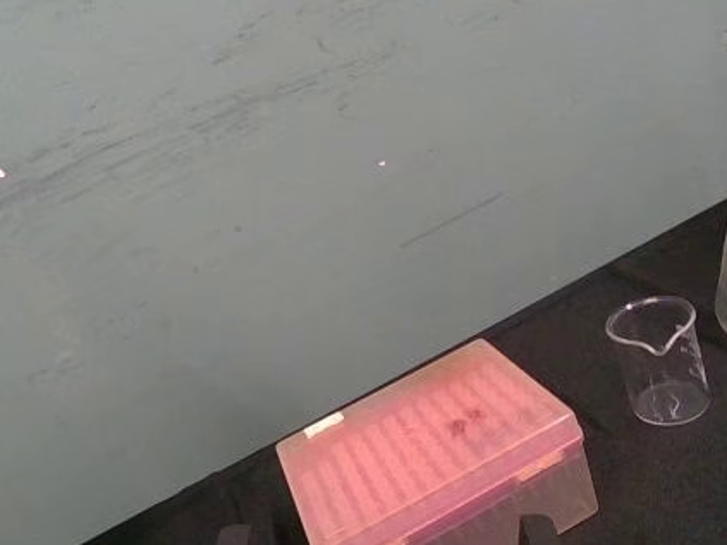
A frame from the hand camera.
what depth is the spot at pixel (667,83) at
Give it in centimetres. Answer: 72 centimeters
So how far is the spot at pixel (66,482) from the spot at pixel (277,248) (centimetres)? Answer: 30 centimeters
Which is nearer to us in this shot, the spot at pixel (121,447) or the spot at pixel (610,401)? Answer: The spot at pixel (610,401)
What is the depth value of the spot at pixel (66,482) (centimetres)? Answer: 63 centimeters
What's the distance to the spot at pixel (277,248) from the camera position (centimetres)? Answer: 63 centimeters
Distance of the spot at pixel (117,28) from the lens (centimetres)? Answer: 55 centimeters
